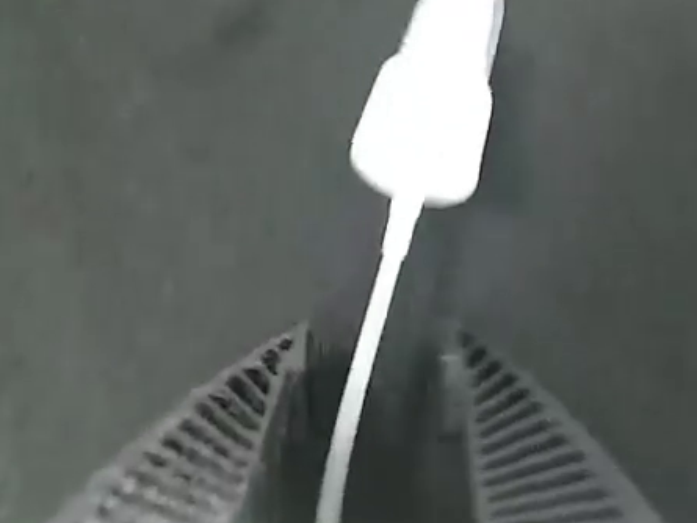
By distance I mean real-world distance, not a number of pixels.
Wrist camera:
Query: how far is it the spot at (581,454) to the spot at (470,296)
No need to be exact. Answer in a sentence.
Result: Measured in 3D, the distance from the spot at (581,454) to the spot at (470,296) is 37 millimetres.
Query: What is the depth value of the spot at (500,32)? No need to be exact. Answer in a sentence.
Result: Seen from the camera, the spot at (500,32) lies at a depth of 139 millimetres.
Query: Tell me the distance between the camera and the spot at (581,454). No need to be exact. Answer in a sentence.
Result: Seen from the camera, the spot at (581,454) lies at a depth of 93 millimetres.
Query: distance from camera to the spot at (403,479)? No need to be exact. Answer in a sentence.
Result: In camera coordinates, the spot at (403,479) has a depth of 116 millimetres.
